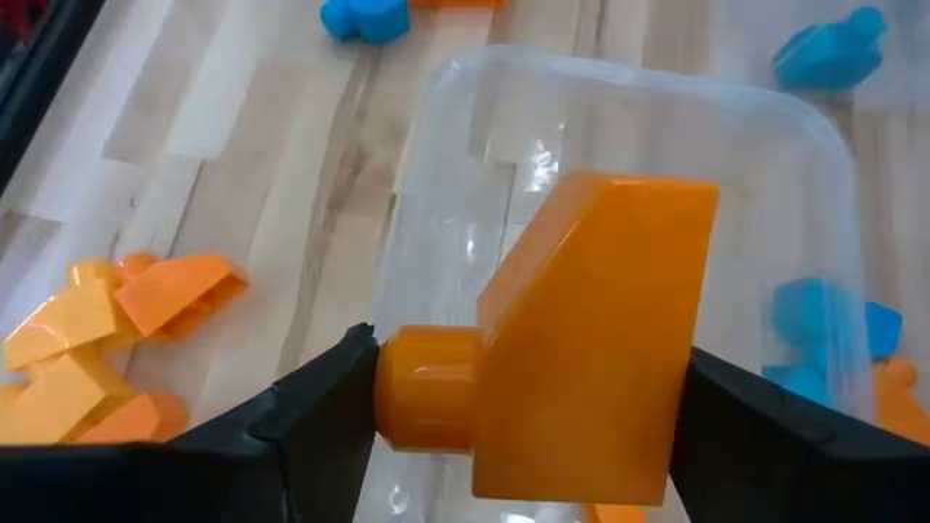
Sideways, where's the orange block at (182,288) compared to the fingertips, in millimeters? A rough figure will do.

left 189 millimeters

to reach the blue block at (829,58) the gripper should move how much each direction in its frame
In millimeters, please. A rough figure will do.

right 264 millimeters, then up 83 millimeters, then forward 293 millimeters

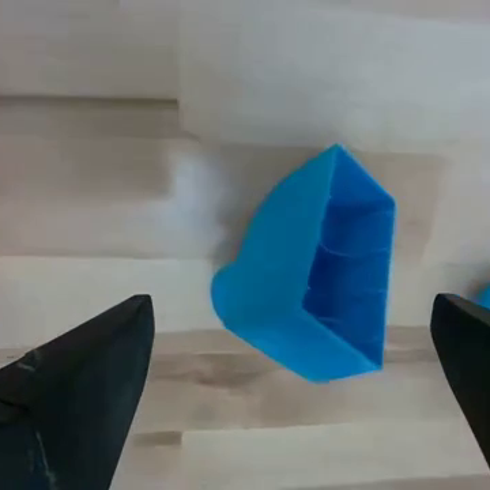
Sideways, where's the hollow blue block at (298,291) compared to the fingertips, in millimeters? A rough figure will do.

left 1 millimeter

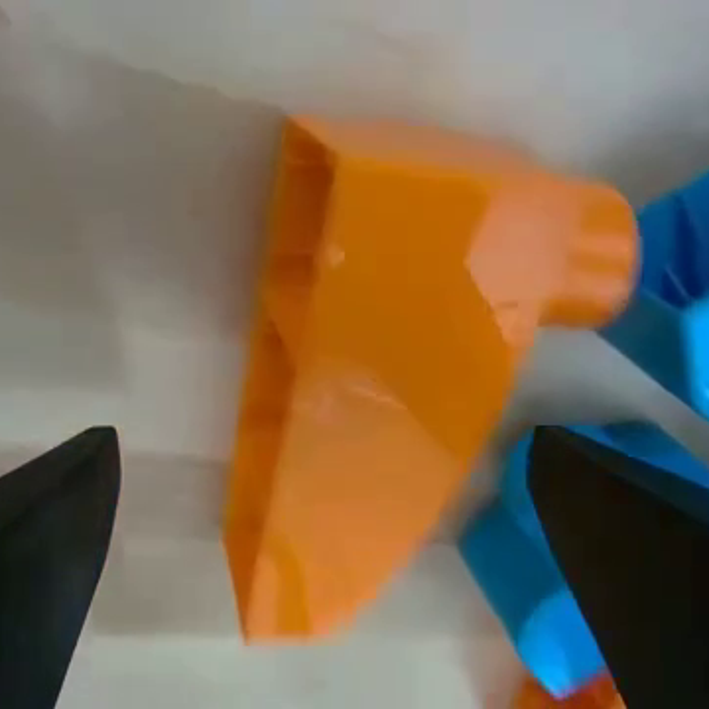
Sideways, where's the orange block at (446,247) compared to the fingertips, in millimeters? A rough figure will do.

right 13 millimeters

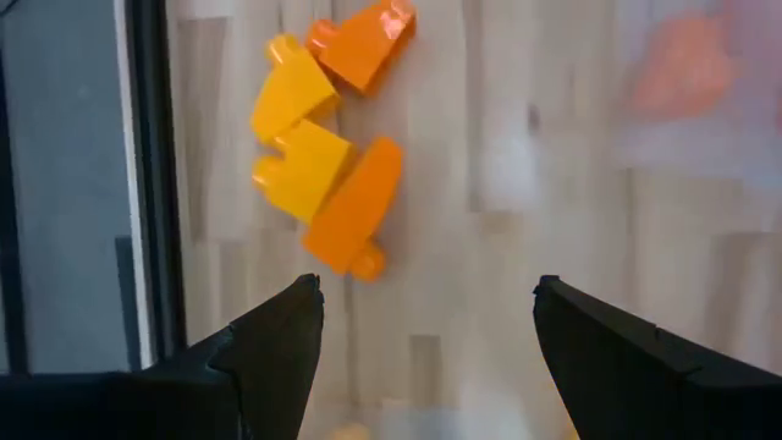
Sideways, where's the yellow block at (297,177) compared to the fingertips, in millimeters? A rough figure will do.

left 78 millimeters

